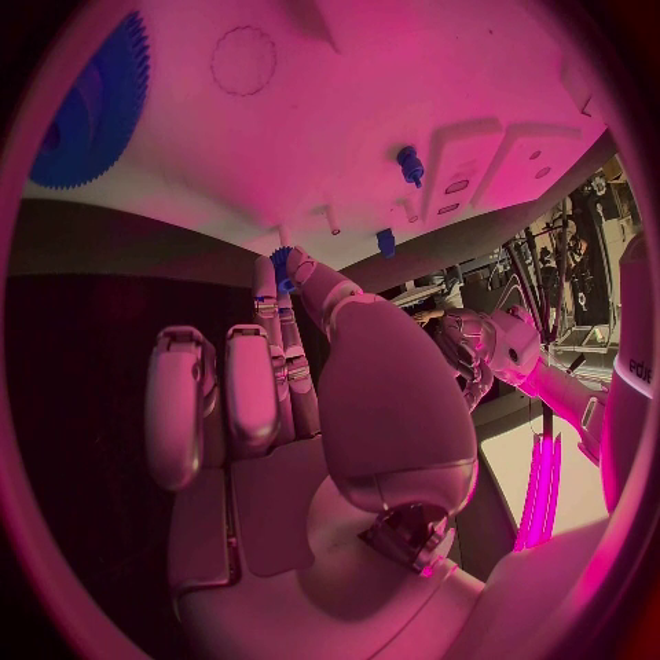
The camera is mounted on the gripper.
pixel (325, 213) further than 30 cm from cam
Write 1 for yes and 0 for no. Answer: 0
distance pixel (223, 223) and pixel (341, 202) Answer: 9.2 cm
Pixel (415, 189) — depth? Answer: 13.4 cm
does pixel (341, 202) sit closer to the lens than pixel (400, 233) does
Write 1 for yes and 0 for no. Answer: 1
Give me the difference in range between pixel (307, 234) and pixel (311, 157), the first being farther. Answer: 8.1 cm
